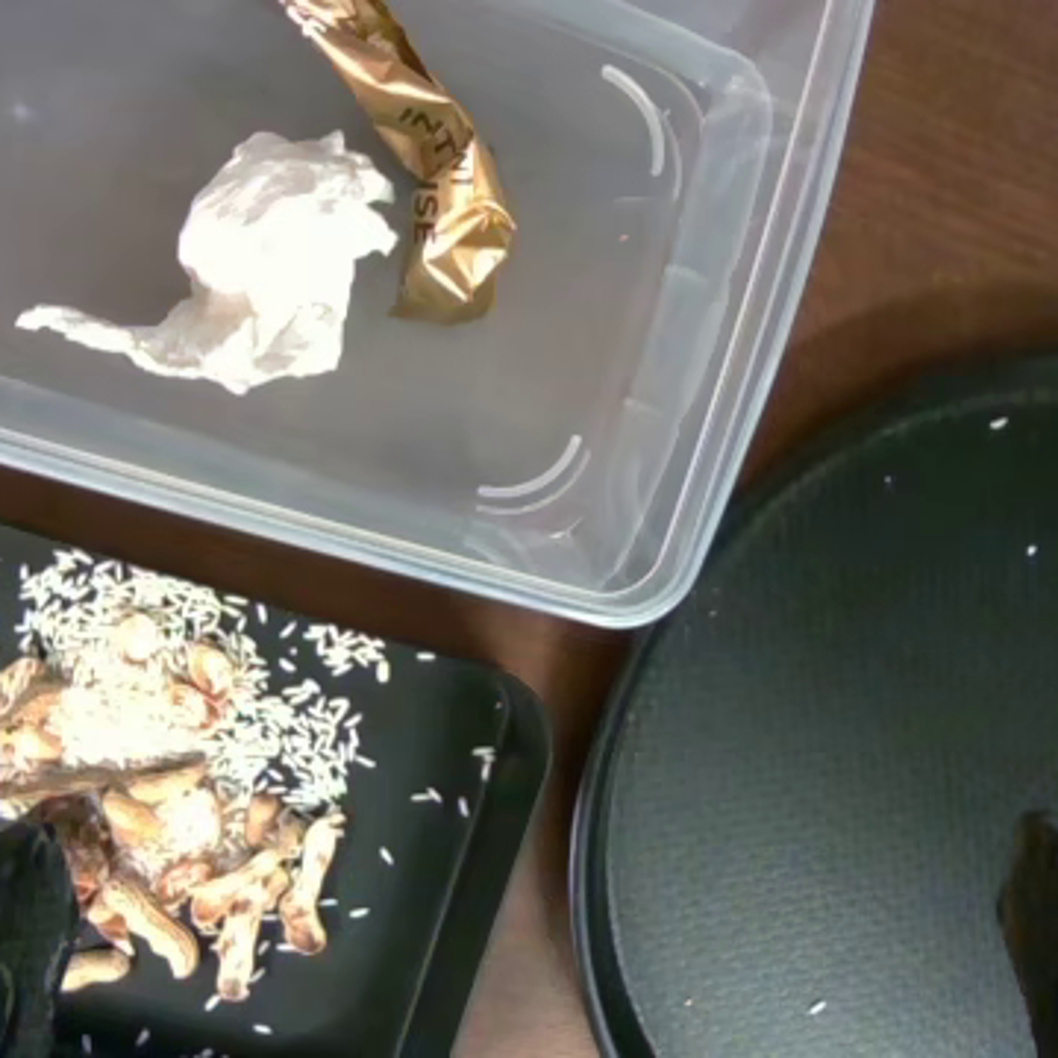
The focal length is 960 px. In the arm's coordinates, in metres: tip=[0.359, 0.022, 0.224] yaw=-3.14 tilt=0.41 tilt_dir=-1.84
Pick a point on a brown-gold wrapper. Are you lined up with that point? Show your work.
Brown-gold wrapper: pixel (421, 121)
Going straight down, the gripper lands at: (462, 587)
Error right in the picture: about -0.015 m
Error up in the picture: about 0.142 m
Picture right, in the arm's axes = (cos(yaw), sin(yaw)) = (cos(-3.14), sin(-3.14)) = (-1.000, -0.002)
Picture up, in the arm's axes = (-sin(yaw), cos(yaw)) = (0.002, -1.000)
Move = error right * picture right + error up * picture up = -0.015 * (-1.000, -0.002) + 0.142 * (0.002, -1.000) = (0.015, -0.142) m
Goal = tip + move = (0.359, 0.022) + (0.015, -0.142) = (0.374, -0.120) m
Distance to move = sqrt(0.015^2 + (-0.142)^2) = 0.143 m
Lined up (within 0.02 m)? 0.143 >= 0.02, so no
